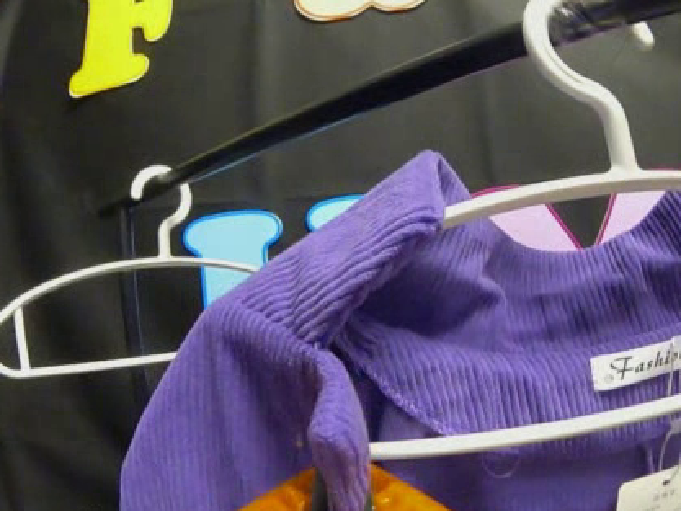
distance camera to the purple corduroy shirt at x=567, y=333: 19.8 centimeters
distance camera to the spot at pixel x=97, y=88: 84.9 centimeters
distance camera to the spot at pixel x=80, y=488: 81.6 centimeters
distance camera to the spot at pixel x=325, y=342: 14.5 centimeters
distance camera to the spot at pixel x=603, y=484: 17.9 centimeters
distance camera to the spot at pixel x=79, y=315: 83.3 centimeters
